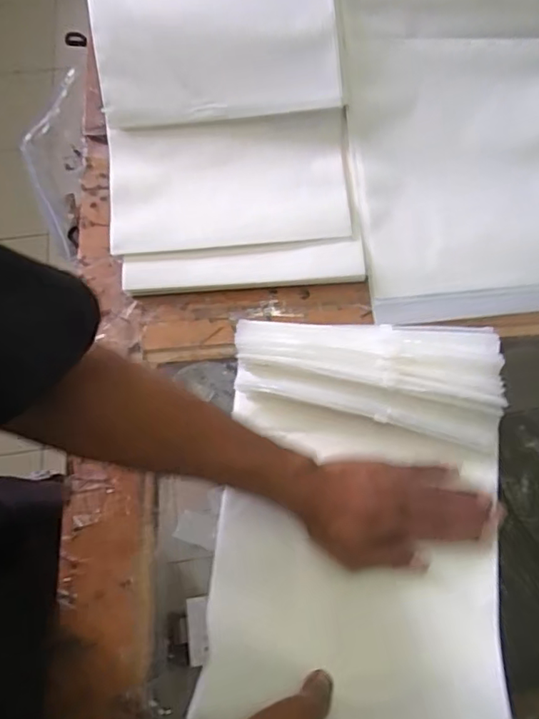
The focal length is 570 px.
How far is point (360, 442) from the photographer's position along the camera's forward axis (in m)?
0.526

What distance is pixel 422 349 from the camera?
507 mm

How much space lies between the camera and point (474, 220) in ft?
1.967

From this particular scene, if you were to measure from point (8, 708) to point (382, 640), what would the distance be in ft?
1.059

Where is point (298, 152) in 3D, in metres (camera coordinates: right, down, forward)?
(0.035, -0.221, 0.612)

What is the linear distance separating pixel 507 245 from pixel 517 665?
0.413 meters

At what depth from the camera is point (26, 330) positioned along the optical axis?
15.02 inches

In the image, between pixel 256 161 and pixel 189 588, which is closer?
pixel 189 588

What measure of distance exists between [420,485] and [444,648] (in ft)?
0.438

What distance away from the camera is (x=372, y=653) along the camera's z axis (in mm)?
458

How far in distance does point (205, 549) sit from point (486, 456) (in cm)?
27.1

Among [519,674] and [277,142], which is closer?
[519,674]

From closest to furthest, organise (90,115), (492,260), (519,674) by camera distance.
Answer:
(519,674) → (492,260) → (90,115)

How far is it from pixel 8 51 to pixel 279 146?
1.485 meters

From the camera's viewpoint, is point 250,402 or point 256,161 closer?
point 250,402

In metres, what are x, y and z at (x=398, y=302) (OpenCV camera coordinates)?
(0.140, -0.060, 0.589)

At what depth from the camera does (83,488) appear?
0.545 meters

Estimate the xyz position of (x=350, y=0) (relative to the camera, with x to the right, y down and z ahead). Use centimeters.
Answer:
(8.8, -37.4, 59.1)

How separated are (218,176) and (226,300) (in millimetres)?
135

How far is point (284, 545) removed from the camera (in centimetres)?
49.5

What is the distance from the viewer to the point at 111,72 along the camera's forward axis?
2.004 ft

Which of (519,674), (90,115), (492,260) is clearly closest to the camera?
(519,674)

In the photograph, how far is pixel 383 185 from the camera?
0.608m
